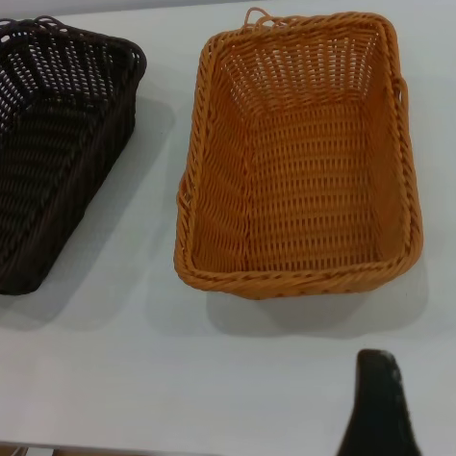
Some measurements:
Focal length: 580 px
Does the brown basket at column 300, row 159 measure wider than 10 inches across? Yes or no?
no
Please tell me the depth of the black basket at column 51, row 139 as seen from the camera. I need it in inches.
25.2
